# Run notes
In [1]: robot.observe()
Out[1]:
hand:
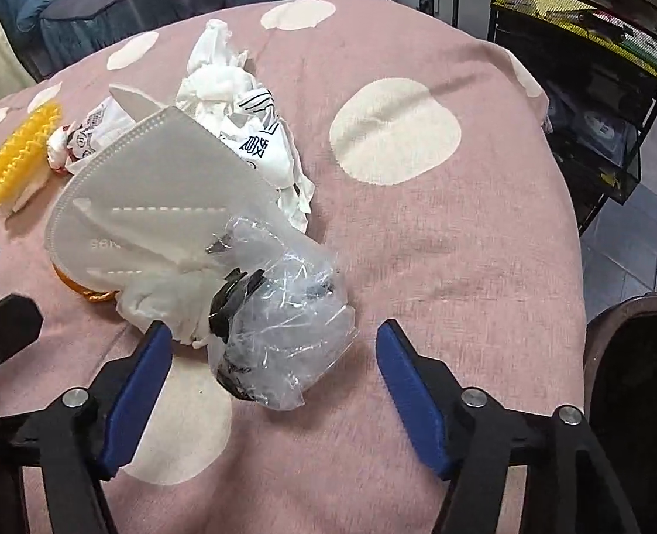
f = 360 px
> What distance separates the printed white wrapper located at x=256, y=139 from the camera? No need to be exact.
approximately 6 inches
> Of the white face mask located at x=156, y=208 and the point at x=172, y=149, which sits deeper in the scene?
the white face mask located at x=156, y=208
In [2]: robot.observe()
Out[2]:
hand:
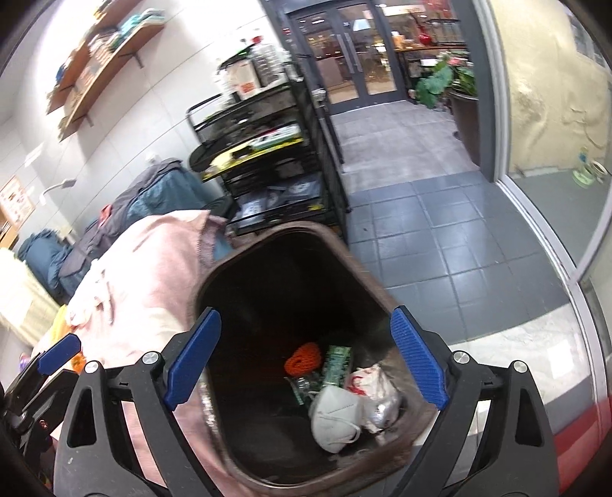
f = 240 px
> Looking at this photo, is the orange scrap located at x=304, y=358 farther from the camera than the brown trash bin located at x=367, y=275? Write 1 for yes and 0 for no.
1
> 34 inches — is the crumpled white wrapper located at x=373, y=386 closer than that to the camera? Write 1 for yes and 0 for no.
1
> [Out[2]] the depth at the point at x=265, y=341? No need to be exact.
approximately 16 inches
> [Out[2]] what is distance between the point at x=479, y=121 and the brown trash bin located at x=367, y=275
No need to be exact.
approximately 55 inches
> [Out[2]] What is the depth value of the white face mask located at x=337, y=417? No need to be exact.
approximately 12 inches
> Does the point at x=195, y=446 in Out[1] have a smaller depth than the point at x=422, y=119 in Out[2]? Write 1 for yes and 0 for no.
1
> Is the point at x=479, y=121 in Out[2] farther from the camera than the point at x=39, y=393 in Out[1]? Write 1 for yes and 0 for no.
1
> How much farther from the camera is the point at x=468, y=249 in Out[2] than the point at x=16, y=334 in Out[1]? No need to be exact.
32 inches
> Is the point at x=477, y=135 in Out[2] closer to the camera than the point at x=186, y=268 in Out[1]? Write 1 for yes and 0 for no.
0
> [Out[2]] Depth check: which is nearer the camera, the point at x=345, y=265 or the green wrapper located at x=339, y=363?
the point at x=345, y=265
